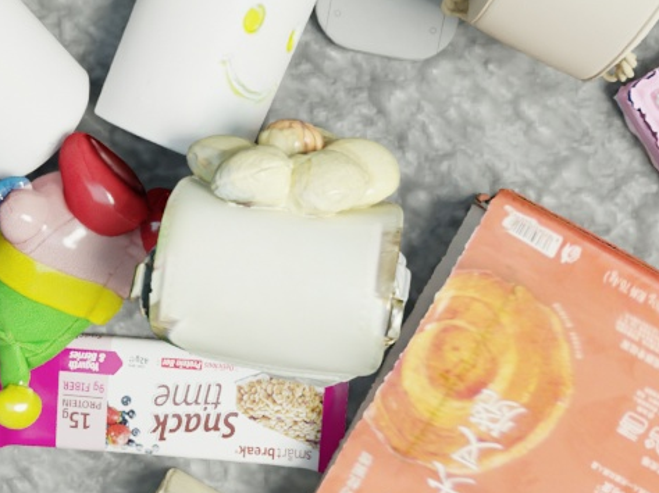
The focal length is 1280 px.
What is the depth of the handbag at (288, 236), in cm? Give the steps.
Opposite edges: (136, 275), (411, 275)
Physical size ≈ 12.9 cm
Apparent size = 411 - 136 = 275 px
Depth = focal length × physical size / apparent size = 1280 × 12.9 / 275 = 60.0 cm
